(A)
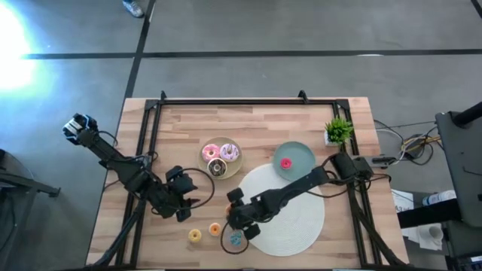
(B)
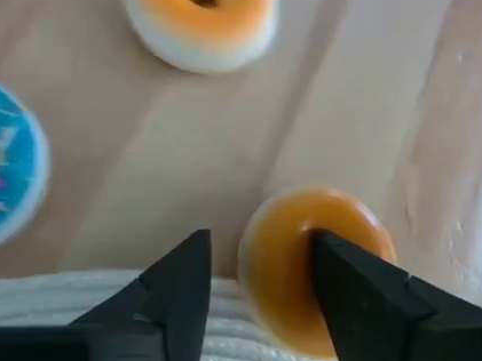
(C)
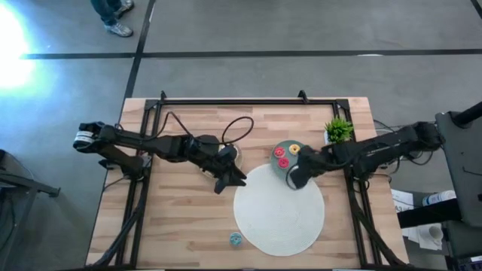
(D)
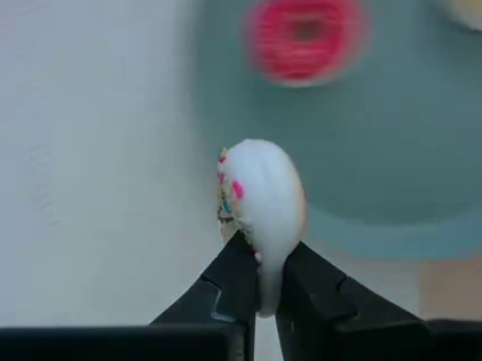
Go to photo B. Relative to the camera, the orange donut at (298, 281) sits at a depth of 0.10 m.
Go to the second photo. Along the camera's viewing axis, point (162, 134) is 0.12 m out.
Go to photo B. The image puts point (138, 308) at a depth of 0.06 m.
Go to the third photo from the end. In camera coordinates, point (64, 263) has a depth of 0.10 m.
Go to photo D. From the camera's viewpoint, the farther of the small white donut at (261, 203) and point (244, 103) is point (244, 103).
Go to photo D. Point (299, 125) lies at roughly 0.19 m from the camera.
